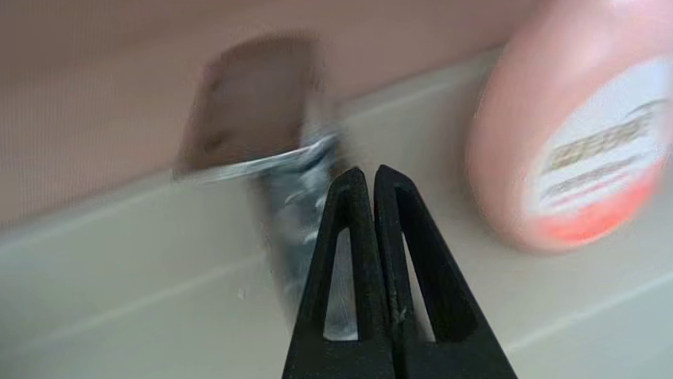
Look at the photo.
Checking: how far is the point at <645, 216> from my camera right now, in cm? 28.6
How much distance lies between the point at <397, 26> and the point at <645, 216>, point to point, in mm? 172
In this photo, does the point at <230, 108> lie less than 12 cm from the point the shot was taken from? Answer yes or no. No.
